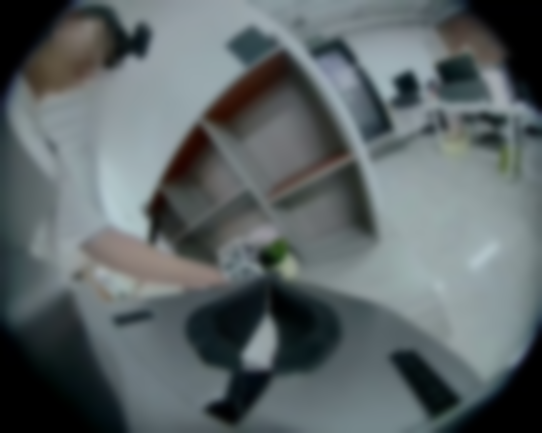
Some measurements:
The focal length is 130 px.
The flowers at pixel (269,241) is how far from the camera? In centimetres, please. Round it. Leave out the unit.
39
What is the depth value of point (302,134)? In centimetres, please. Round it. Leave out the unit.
34
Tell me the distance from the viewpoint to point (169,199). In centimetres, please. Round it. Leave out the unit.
41
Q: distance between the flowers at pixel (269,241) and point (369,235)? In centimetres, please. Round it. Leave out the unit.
33
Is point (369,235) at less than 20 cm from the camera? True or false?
False
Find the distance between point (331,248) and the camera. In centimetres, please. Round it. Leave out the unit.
43
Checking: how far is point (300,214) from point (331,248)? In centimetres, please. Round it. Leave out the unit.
17
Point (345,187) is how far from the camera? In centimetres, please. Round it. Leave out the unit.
40
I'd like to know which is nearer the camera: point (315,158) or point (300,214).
point (315,158)
